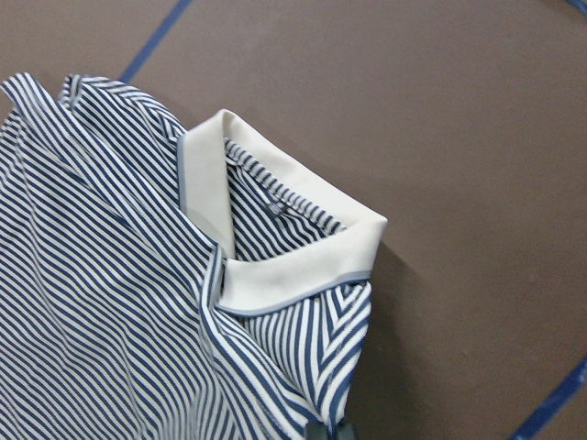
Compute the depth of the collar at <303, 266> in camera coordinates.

24.6 cm.

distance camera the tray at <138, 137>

I'd need a view that shows the tray, and this one doesn't.

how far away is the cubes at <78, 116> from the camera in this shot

This photo doesn't show any cubes.

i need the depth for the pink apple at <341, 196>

I can't find the pink apple in this picture.

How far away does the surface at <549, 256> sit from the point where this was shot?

28.1 cm.

